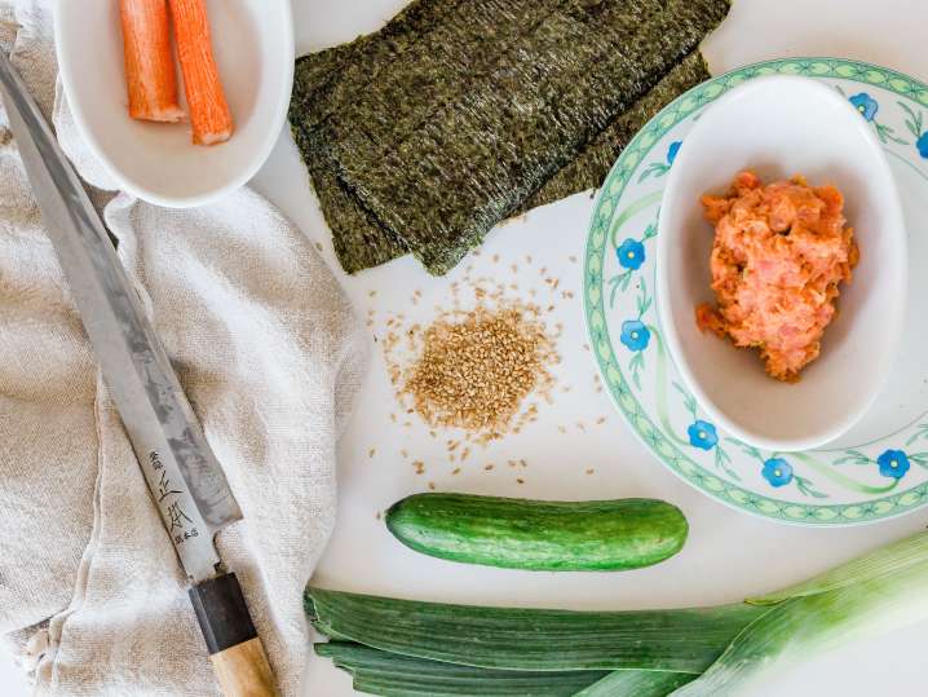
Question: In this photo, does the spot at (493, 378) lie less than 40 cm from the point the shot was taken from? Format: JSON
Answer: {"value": false}

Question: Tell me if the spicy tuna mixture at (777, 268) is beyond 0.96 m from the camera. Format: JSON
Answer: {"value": false}

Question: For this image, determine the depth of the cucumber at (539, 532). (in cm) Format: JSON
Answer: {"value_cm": 73.9}

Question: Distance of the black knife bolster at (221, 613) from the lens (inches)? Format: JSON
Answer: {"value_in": 28.9}

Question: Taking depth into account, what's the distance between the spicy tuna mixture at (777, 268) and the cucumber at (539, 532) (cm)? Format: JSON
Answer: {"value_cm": 19.8}

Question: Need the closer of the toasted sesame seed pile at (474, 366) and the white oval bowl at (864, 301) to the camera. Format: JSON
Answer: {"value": "white oval bowl"}

